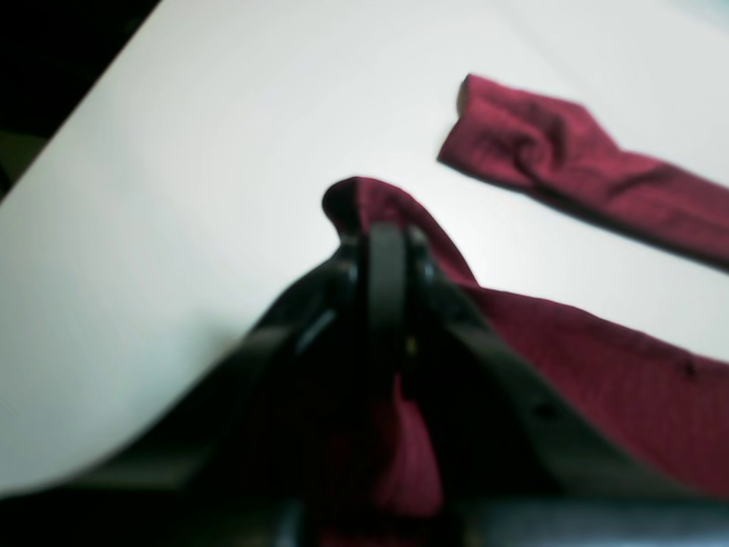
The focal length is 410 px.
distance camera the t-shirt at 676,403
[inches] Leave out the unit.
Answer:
8
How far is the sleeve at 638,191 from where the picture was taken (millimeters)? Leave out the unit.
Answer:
259
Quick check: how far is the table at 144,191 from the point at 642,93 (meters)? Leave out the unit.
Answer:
0.35
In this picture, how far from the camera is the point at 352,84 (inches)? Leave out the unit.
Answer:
10
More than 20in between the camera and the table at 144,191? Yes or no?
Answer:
No
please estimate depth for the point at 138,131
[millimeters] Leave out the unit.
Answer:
225
